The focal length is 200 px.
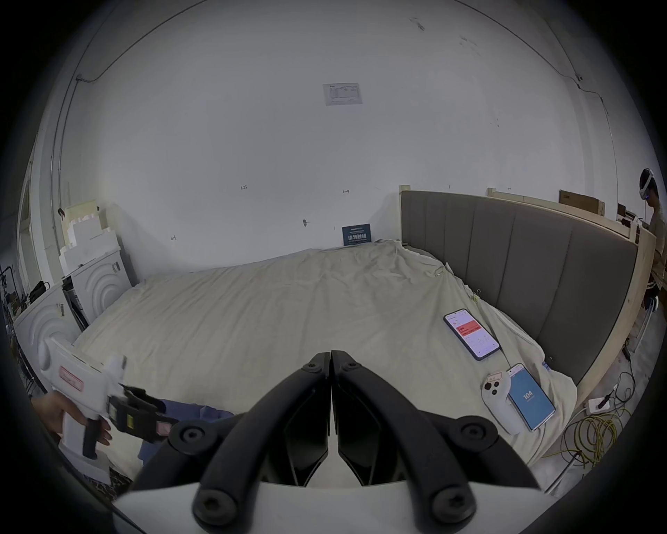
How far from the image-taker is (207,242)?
3.802 ft

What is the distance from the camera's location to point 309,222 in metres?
1.182

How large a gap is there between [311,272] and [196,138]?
1166 millimetres

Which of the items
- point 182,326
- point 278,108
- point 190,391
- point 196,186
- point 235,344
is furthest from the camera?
point 196,186

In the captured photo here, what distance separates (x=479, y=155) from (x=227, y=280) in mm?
1902

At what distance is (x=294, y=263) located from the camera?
1016 millimetres

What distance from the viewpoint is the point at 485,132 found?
3.263ft

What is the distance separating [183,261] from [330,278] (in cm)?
117.2

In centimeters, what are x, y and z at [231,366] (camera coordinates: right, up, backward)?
(-25.4, -24.7, -41.0)

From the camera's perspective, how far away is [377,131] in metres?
1.004

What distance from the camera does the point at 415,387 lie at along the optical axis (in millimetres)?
316

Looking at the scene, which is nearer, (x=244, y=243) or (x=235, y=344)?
(x=235, y=344)

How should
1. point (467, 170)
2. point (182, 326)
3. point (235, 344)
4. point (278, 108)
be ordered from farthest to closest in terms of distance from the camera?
point (467, 170) > point (278, 108) > point (182, 326) > point (235, 344)

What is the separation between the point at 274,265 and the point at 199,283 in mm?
445

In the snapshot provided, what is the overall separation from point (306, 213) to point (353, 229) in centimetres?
31.0

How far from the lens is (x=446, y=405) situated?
261 mm

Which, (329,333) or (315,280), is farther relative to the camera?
(315,280)

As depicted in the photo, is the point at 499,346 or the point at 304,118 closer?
the point at 499,346

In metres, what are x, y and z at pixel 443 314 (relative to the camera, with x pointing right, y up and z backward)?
(0.302, -0.130, -0.479)

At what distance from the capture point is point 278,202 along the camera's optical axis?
1121mm

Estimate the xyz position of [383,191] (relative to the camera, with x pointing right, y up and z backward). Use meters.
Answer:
(0.310, 0.473, -1.149)

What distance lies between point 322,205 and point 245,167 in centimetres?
53.8

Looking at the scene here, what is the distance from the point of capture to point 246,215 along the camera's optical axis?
1.128 metres
